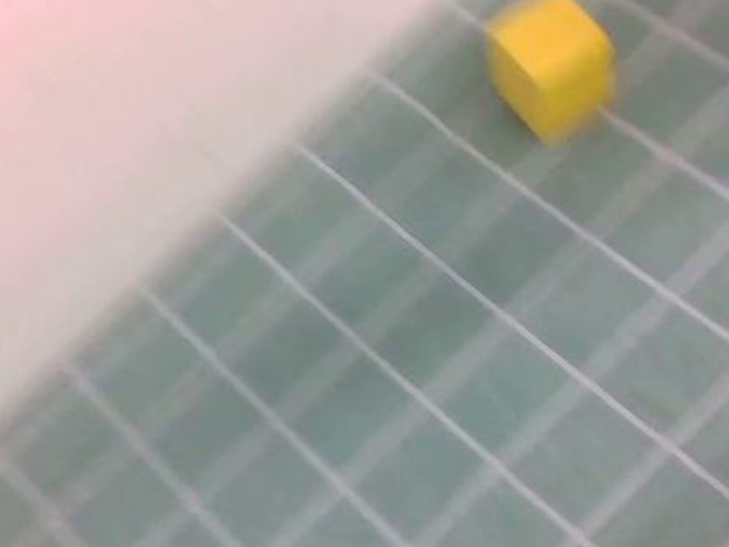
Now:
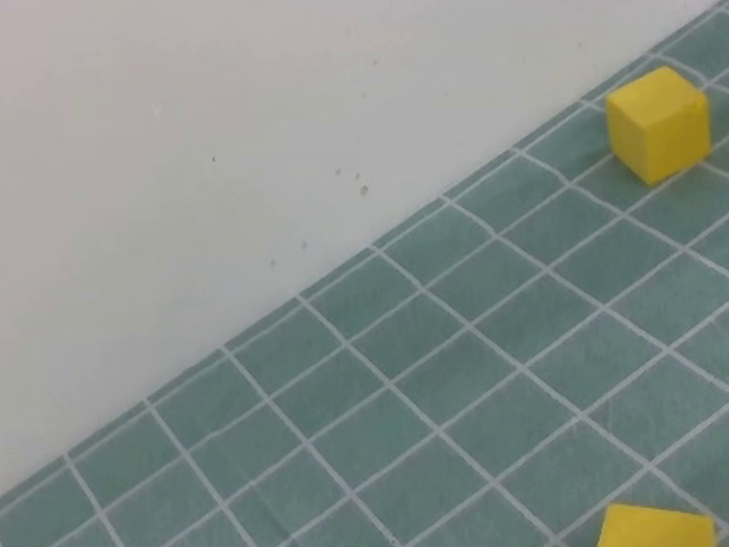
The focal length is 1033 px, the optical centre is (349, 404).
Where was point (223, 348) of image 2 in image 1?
[71, 369]
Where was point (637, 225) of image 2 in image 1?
[538, 203]
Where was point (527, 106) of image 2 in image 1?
[394, 27]
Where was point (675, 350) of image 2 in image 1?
[593, 380]
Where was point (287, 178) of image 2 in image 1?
[123, 174]
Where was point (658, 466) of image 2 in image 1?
[588, 535]
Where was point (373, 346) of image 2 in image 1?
[252, 368]
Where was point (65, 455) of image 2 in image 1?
out of view
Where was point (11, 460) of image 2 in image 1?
out of view
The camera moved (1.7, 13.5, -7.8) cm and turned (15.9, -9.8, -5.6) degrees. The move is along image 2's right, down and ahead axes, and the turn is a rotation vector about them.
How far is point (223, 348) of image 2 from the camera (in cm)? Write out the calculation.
In image 1: (71, 369)
Lens distortion: small
Corrected for the turn = (71, 369) rotated by (-15.9, 9.8, 5.6) degrees = (240, 639)
Shift in y = 639 - 348 = 291 px
Pixels from centre = 639 - 404 = 235 px
Depth = (focal length * move down - pixels from centre * move ahead) / shift = (1033 * 13.5 - 235 * (-7.8)) / 291 = (13945.5 - (-1833)) / 291 = 15778.5 / 291 = 54.2 cm
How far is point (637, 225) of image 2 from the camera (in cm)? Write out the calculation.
In image 1: (538, 203)
Lens distortion: small
Corrected for the turn = (538, 203) rotated by (-15.9, 9.8, 5.6) degrees = (731, 519)
Shift in y = 519 - 225 = 294 px
Pixels from centre = 519 - 404 = 115 px
Depth = (focal length * move down - pixels from centre * move ahead) / shift = (1033 * 13.5 - 115 * (-7.8)) / 294 = (13945.5 - (-897)) / 294 = 14842.5 / 294 = 50.5 cm
